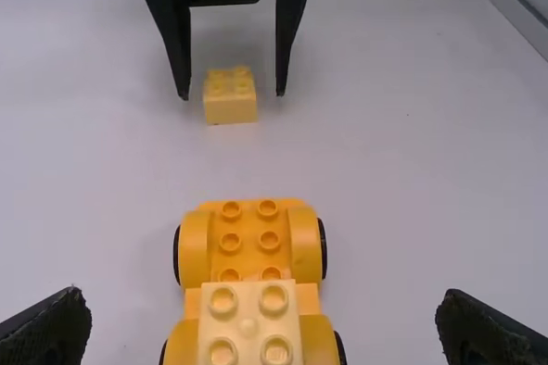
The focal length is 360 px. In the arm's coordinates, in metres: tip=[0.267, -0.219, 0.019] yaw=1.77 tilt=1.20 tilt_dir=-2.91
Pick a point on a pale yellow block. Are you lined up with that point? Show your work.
Pale yellow block: at (249, 343)
Where the gripper would land if lowered straight down: (267, 336)
Gap right in the image ~ -0.005 m
Gap up in the image ~ -0.002 m
Image right, in the arm's axes = (cos(yaw), sin(yaw)) = (cos(1.77), sin(1.77)) = (-0.198, 0.980)
Image up, in the arm's axes = (-sin(yaw), cos(yaw)) = (-0.980, -0.198)
Move = gap right * image right + gap up * image up = -0.005 * (-0.198, 0.980) + (-0.002) * (-0.980, -0.198) = (0.003, -0.005) m
Goal = tip + move = (0.267, -0.219) + (0.003, -0.005) = (0.270, -0.224) m
Distance to move = sqrt(0.003**2 + (-0.005)**2) = 0.006 m
Lined up (within 0.02 m)? 0.006 < 0.02, so yes
